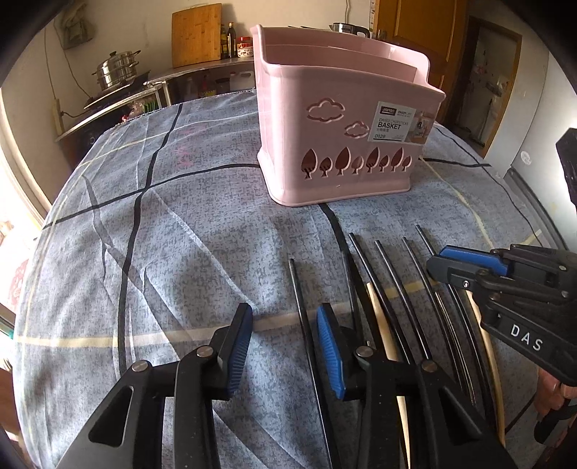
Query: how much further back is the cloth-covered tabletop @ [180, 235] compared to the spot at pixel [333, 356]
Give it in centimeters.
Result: 7.5
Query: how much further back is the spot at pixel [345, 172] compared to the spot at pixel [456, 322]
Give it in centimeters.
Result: 4.9
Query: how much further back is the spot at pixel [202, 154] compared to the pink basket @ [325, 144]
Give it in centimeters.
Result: 7.6
